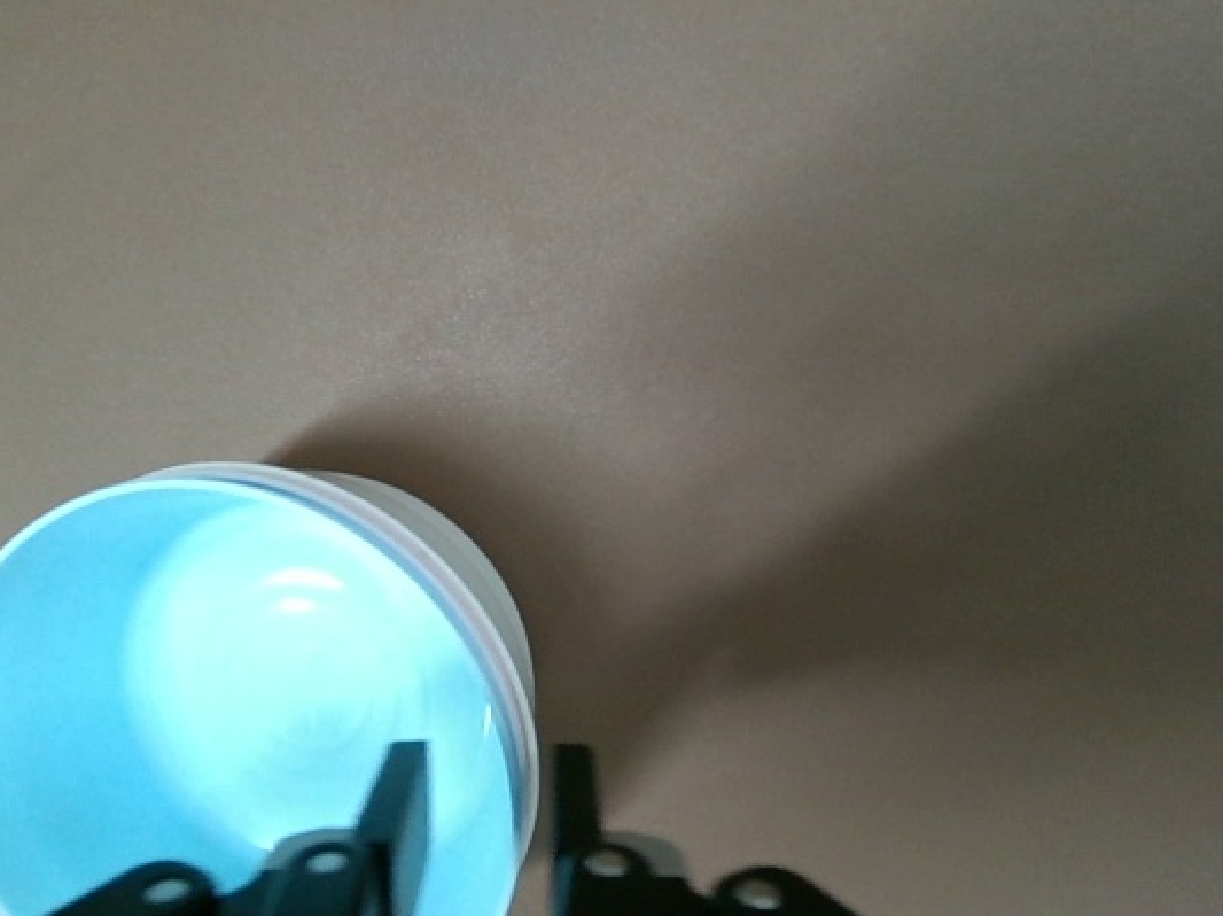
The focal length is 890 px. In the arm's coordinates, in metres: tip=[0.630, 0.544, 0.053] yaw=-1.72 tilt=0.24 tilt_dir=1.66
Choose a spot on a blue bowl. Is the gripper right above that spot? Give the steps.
Blue bowl: at (187, 666)
Spot straight below the gripper: (505, 776)
Error right in the picture: about -0.087 m
Error up in the picture: about 0.005 m
Picture right, in the arm's axes = (cos(yaw), sin(yaw)) = (cos(-1.72), sin(-1.72)) = (-0.149, -0.989)
Picture up, in the arm's axes = (-sin(yaw), cos(yaw)) = (0.989, -0.149)
Move = error right * picture right + error up * picture up = -0.087 * (-0.149, -0.989) + 0.005 * (0.989, -0.149) = (0.018, 0.085) m
New position = tip + move = (0.630, 0.544) + (0.018, 0.085) = (0.648, 0.629) m
Length of the move = sqrt(0.018^2 + 0.085^2) = 0.087 m
Lined up (within 0.02 m)? 0.087 >= 0.02, so no
